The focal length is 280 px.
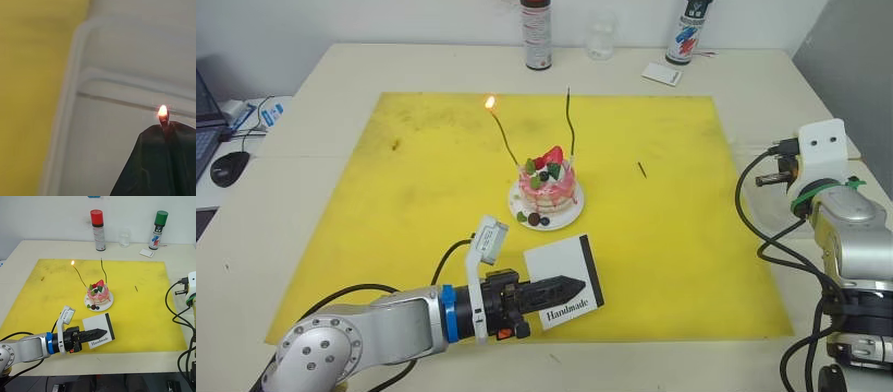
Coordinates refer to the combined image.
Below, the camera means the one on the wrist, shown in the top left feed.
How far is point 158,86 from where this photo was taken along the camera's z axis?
202 millimetres

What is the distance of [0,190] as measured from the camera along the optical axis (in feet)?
0.43

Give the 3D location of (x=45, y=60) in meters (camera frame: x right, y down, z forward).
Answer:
(-0.033, -0.024, 0.185)

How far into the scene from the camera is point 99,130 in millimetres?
166

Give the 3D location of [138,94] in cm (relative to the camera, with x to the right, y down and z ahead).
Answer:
(2.9, -0.2, 19.2)

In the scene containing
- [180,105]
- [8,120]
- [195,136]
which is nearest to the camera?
[195,136]

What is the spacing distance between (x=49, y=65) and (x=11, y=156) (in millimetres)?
65

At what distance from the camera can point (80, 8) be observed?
8.99 inches

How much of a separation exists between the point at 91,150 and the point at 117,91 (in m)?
0.05

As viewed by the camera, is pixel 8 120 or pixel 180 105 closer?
pixel 8 120

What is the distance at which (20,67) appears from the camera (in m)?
0.18

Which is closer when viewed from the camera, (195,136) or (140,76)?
(195,136)

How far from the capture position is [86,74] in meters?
0.19

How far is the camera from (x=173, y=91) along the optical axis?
0.20 meters

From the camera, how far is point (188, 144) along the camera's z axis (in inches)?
2.90
